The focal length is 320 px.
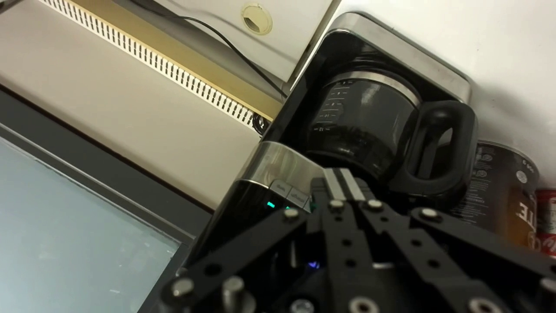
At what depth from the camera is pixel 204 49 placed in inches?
29.67

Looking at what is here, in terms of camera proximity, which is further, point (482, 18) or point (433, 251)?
point (482, 18)

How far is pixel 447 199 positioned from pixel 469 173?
0.04 meters

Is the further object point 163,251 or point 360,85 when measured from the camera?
point 163,251

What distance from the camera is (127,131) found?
2.048ft

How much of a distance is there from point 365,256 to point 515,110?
17.63 inches

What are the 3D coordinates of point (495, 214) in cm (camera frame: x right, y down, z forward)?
(27.3, 7.2, 40.0)

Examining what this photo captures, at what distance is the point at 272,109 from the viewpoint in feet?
2.27

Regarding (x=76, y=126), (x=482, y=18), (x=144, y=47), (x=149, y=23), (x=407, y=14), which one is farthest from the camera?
(x=149, y=23)

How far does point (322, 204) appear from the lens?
0.13 meters

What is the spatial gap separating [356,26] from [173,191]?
428 millimetres

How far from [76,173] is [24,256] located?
0.655ft

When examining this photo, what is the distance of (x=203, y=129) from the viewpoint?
0.68 metres

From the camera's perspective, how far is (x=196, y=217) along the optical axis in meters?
0.59

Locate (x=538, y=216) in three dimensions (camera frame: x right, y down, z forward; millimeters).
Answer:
(391, 88, 479)

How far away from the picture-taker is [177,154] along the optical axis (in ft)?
2.08

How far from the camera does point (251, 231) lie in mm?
111

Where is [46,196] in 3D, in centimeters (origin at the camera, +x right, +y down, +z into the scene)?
(-45.2, 7.6, 62.3)

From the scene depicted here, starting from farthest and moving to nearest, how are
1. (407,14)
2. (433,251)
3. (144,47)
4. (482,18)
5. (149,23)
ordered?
1. (149,23)
2. (144,47)
3. (407,14)
4. (482,18)
5. (433,251)

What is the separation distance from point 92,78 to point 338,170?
2.166ft

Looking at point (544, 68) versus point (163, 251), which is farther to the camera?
point (163, 251)

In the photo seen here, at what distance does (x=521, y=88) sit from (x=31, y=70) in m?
0.82

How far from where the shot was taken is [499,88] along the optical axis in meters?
0.41
